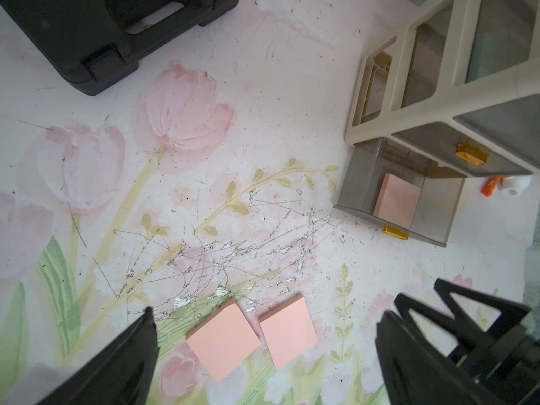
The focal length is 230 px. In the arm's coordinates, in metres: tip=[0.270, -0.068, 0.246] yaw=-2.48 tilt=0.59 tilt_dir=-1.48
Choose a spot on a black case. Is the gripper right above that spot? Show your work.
Black case: pixel (77, 32)
Going straight down, the gripper lands at: (210, 239)
Offset right in the picture ≈ -0.128 m
Offset up in the picture ≈ 0.194 m
Picture right, in the arm's axes = (cos(yaw), sin(yaw)) = (cos(-2.48), sin(-2.48)) = (-0.789, -0.614)
Picture up, in the arm's axes = (-sin(yaw), cos(yaw)) = (0.614, -0.789)
Move = offset right * picture right + offset up * picture up = -0.128 * (-0.789, -0.614) + 0.194 * (0.614, -0.789) = (0.220, -0.074) m
Target = tip + move = (0.270, -0.068) + (0.220, -0.074) = (0.490, -0.142) m
Distance to move = sqrt(0.220^2 + (-0.074)^2) = 0.232 m
Lined up (within 0.02 m)? 0.232 >= 0.02, so no
